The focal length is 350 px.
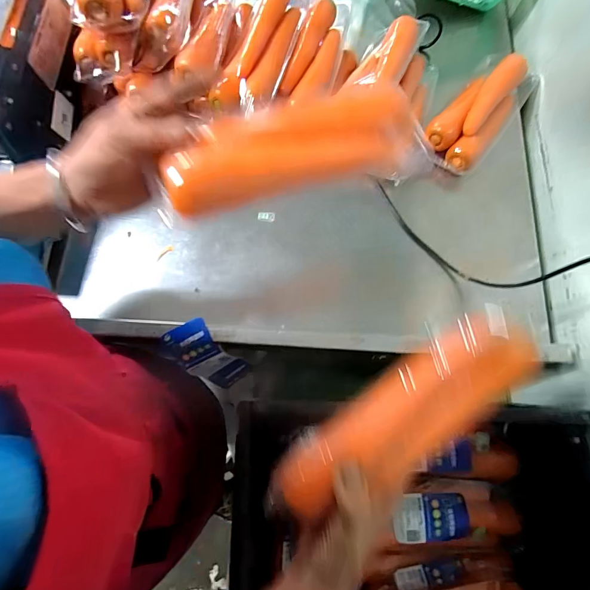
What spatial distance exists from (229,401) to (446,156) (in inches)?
35.57

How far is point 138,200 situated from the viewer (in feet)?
0.932

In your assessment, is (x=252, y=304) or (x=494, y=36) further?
(x=494, y=36)

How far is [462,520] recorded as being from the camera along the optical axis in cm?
47.7

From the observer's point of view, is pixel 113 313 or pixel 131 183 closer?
pixel 131 183

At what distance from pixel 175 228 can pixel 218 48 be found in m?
0.252

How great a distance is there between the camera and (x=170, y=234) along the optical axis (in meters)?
0.532

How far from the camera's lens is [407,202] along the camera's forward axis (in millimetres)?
529

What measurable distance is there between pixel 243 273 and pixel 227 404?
72.3 centimetres

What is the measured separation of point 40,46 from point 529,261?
0.748 meters

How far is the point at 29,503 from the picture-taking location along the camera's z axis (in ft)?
0.489

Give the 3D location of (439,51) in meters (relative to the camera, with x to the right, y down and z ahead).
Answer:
(0.266, -0.451, 0.649)

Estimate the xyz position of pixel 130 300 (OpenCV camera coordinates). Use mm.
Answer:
(-230, 7, 492)

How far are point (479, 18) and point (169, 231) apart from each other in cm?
66.3

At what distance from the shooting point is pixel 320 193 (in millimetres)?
536

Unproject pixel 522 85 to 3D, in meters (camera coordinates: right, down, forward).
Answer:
(0.360, -0.332, 0.555)

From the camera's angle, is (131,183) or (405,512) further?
(405,512)

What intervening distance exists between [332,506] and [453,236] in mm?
426

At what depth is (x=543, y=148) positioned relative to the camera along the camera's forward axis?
55.0 cm

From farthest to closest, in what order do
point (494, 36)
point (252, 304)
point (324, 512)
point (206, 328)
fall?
point (494, 36)
point (252, 304)
point (206, 328)
point (324, 512)

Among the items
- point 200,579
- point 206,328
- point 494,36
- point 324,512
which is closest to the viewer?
point 324,512

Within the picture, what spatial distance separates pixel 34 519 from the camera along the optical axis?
14.9 centimetres

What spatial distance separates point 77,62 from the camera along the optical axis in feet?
1.590
